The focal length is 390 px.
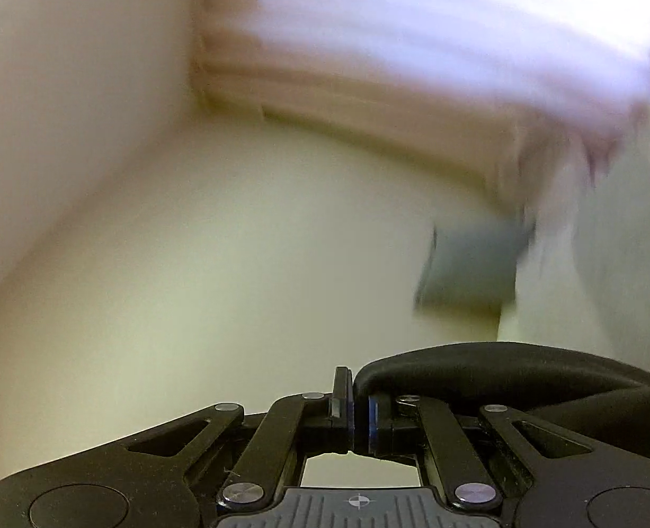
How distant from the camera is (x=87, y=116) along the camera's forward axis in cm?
113.9

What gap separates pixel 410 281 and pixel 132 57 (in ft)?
4.254

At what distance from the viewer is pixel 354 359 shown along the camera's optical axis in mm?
1126

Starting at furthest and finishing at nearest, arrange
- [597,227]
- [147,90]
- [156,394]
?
[147,90] > [156,394] > [597,227]

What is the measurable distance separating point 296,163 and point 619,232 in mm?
1220

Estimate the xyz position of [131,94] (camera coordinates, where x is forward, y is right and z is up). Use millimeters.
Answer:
(1279, -743, 647)

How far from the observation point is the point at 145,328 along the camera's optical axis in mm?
1069

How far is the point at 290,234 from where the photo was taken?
1.353m

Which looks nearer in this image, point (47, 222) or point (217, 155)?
point (47, 222)

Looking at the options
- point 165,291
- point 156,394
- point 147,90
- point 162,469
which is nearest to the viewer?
point 162,469

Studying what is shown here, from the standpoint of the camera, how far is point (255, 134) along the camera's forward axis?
1.645 metres

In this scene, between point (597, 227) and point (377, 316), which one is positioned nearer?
point (597, 227)

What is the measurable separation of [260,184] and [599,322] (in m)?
1.205

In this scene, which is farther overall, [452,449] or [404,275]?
[404,275]

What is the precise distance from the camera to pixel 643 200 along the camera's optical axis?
571mm

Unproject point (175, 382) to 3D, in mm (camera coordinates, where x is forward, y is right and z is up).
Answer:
(999, -416, -318)

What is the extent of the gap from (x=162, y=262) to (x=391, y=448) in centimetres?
124.5

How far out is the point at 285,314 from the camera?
1178mm

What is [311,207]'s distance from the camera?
4.689 feet

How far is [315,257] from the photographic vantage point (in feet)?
4.322

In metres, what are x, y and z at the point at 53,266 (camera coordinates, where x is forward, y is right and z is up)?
(1.122, -0.929, 0.006)

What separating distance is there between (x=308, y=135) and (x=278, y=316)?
886mm

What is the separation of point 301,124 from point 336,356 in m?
1.096
